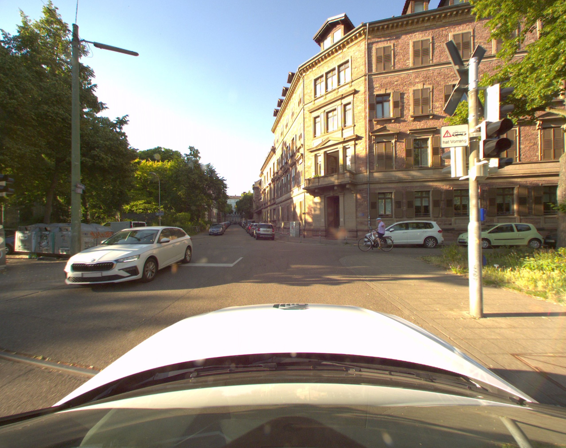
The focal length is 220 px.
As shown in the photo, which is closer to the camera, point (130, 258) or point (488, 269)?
point (130, 258)

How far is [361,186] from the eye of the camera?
17.3m

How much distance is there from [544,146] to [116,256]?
2451 centimetres

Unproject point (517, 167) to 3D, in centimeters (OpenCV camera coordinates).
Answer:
(1652, -389, 1470)

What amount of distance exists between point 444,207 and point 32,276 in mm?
21556

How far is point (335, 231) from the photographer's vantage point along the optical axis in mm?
19445

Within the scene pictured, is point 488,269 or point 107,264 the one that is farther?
point 488,269

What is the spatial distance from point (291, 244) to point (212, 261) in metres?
6.26

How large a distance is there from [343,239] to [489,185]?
430 inches

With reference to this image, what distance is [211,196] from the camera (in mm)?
39496

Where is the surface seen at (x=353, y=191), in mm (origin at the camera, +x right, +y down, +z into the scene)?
(5915, -2644, 17680)

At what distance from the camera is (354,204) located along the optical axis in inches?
696

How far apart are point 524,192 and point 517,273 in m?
15.0

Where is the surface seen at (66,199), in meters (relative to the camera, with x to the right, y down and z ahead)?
(-31.88, -3.57, 32.43)

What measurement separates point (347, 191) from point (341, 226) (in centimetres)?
298

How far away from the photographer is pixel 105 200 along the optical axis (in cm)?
2653

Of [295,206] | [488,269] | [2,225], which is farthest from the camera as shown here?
[295,206]

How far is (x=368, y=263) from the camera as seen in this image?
7.27m

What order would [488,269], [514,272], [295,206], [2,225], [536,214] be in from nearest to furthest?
[514,272] < [488,269] < [2,225] < [536,214] < [295,206]

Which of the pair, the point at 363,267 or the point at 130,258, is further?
the point at 363,267

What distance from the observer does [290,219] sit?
27014 millimetres

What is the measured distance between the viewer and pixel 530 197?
574 inches

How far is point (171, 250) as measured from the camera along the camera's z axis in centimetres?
700
